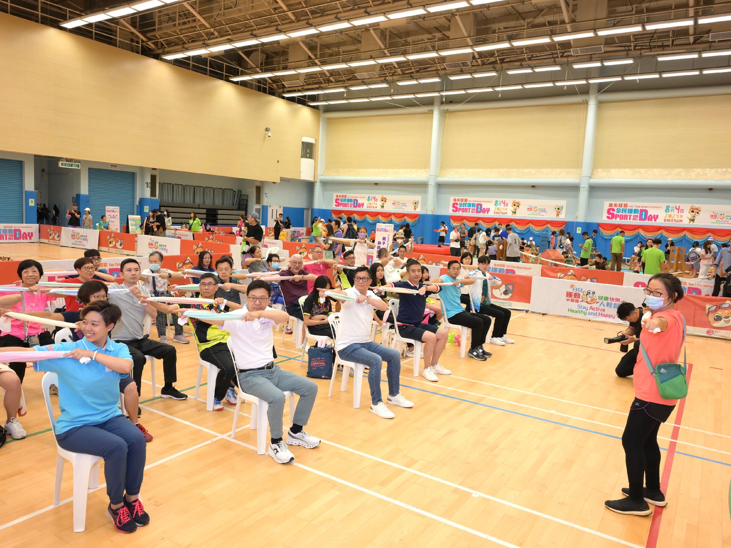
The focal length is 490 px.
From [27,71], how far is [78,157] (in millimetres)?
3845

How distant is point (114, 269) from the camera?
1105 cm

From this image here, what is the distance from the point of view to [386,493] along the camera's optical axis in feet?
14.5

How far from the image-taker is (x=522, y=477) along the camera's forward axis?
16.1ft

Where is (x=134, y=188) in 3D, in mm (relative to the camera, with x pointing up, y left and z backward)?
(4607, 12472, -26223)

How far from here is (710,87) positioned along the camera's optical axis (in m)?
21.7

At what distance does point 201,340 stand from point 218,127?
79.5 ft

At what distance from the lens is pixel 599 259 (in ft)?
65.9

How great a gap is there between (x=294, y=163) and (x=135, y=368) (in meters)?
28.0

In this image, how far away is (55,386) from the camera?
620 cm

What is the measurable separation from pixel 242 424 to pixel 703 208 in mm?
23911

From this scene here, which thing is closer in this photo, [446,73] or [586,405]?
[586,405]

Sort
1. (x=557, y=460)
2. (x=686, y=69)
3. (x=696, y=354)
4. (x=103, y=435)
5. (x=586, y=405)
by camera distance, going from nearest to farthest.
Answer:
(x=103, y=435)
(x=557, y=460)
(x=586, y=405)
(x=696, y=354)
(x=686, y=69)

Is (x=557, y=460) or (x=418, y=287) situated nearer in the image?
(x=557, y=460)

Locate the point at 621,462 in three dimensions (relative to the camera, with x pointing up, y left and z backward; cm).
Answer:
(-204, -277, -539)

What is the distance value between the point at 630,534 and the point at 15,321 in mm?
6767

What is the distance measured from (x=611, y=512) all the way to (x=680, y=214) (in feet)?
74.2

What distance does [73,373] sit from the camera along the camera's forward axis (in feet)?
11.4

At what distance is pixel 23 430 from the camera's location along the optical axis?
4969 mm

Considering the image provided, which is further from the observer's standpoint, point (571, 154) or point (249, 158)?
point (249, 158)

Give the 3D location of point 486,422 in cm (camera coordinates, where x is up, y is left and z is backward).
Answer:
(-189, -154, -630)

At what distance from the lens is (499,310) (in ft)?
34.0

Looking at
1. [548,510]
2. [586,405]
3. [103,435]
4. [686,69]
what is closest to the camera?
[103,435]
